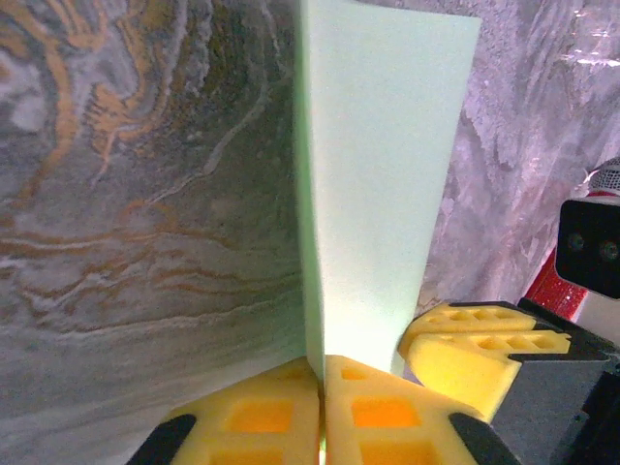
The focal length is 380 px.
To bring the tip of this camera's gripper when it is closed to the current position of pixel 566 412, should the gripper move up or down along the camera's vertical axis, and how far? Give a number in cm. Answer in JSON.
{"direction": "down", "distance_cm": 3.3}

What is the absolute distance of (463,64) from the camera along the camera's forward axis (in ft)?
0.39

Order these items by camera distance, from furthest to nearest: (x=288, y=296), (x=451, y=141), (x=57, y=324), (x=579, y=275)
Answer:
(x=579, y=275) → (x=451, y=141) → (x=288, y=296) → (x=57, y=324)

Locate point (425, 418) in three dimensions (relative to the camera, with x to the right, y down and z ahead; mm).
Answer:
(18, 30, 62)

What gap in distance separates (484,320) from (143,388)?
0.474ft

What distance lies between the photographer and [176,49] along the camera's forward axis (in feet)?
0.19

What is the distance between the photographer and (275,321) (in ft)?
0.33

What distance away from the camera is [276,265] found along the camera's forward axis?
93mm

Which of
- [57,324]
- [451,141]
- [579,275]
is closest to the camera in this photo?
[57,324]

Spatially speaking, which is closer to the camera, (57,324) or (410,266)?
(57,324)

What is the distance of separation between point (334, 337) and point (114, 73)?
9.8 cm

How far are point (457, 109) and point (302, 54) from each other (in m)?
0.07

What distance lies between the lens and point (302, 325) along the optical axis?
111 millimetres

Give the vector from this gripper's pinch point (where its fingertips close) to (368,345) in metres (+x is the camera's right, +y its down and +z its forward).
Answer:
(0.019, 0.008, 0.051)

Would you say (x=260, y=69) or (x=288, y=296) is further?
(x=288, y=296)

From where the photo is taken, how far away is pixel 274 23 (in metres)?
0.07

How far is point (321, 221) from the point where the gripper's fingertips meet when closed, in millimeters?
38

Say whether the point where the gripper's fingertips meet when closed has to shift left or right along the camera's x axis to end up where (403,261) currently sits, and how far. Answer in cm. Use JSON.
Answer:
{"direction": "right", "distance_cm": 3.1}

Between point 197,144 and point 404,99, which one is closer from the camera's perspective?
point 197,144

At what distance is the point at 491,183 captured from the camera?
17.9cm

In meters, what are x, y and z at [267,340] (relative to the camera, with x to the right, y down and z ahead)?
(-0.013, 0.029, 0.102)

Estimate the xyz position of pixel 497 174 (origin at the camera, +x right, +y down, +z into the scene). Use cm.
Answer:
(8.7, -2.8, 18.0)

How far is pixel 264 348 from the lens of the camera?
102mm

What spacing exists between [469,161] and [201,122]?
118 mm

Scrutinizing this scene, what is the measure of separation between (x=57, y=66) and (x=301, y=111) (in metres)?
0.04

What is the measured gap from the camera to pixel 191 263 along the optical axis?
7.5cm

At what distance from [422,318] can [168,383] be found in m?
0.12
